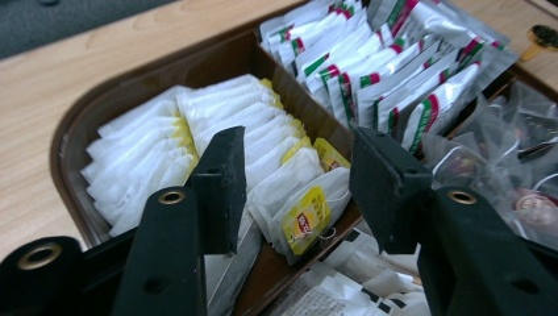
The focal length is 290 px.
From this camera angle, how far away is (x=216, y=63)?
0.177 metres

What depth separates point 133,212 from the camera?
0.133 m

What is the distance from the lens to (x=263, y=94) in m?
0.180

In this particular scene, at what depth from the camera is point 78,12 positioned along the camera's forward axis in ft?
4.022

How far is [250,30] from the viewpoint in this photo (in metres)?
0.177

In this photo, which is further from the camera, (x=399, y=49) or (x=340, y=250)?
(x=399, y=49)

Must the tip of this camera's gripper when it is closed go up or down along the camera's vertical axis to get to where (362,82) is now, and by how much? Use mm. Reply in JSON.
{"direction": "up", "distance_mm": 44}

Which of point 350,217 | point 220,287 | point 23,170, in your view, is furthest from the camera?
point 23,170

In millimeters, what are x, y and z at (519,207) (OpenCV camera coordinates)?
(112, 23, 132)

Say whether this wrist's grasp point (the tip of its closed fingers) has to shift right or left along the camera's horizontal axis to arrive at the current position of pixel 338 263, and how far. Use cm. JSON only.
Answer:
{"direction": "right", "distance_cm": 1.9}

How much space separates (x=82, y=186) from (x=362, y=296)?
0.134 meters

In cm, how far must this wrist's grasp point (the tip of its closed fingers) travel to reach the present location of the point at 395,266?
6.3

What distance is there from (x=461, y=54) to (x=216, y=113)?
0.515 feet

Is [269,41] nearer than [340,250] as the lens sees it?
No

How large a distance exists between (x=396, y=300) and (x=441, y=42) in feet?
0.517

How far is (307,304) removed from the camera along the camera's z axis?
0.126 m

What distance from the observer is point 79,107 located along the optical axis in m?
0.132

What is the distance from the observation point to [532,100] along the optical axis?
0.172 meters

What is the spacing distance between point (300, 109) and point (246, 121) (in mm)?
37

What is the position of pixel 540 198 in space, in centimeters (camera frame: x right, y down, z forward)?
(12.5, 1.9, 13.6)

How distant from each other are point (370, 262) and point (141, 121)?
137 millimetres

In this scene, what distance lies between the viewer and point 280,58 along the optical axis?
17.6 cm

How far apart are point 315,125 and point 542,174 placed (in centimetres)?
12.6

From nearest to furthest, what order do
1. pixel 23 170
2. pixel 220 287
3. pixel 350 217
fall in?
pixel 220 287 < pixel 350 217 < pixel 23 170

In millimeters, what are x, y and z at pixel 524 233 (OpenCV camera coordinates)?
(108, 33, 124)

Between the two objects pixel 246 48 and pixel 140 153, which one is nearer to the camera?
pixel 140 153

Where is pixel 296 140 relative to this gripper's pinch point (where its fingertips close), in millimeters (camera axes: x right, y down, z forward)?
(1, -13, 60)
